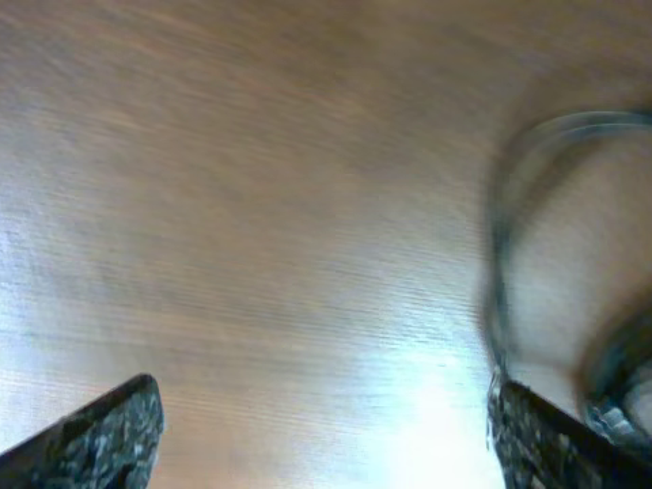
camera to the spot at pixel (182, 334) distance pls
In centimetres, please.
Maybe 16.3 centimetres.

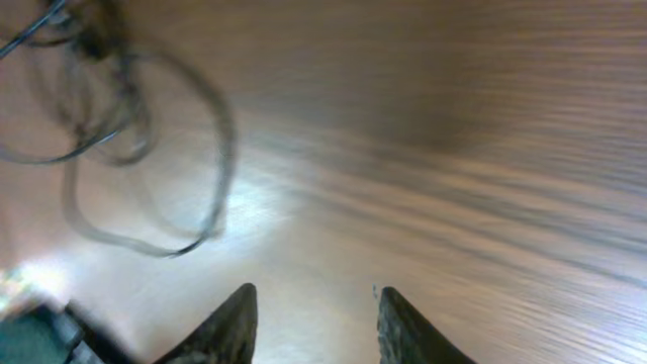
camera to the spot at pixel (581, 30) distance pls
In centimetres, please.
Maybe 8.9 centimetres.

